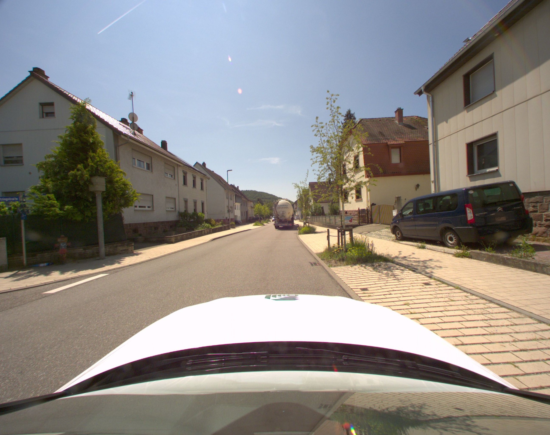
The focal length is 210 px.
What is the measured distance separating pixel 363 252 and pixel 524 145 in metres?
6.23

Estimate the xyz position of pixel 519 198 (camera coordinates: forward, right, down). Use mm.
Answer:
(5983, 6998, -524)

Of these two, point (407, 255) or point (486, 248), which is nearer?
point (486, 248)

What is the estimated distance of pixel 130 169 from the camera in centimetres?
1437

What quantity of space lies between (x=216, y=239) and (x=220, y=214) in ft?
76.5

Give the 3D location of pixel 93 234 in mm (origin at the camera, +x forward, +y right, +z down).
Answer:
(8565, -7705, 755)

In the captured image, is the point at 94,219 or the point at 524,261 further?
the point at 94,219

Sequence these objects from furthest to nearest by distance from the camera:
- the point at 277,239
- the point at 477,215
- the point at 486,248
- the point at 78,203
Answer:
the point at 277,239, the point at 78,203, the point at 477,215, the point at 486,248

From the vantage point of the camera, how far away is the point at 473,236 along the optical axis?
19.5 feet

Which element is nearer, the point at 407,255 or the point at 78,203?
the point at 407,255

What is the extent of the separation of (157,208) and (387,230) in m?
17.7

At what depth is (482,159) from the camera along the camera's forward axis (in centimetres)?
845

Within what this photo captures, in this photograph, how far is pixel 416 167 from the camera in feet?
58.0

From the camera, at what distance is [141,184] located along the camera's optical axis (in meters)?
15.4

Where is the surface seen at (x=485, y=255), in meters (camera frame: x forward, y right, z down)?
(5.34, 5.37, 1.00)

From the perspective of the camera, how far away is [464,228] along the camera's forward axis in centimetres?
610

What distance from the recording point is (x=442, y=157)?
32.2 feet

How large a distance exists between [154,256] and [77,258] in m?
2.58

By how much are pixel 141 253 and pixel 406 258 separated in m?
11.1

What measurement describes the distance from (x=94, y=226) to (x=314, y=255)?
924cm

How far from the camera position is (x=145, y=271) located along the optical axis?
6.28m

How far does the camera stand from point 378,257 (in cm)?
649

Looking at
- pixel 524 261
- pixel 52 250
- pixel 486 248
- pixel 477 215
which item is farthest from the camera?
pixel 52 250
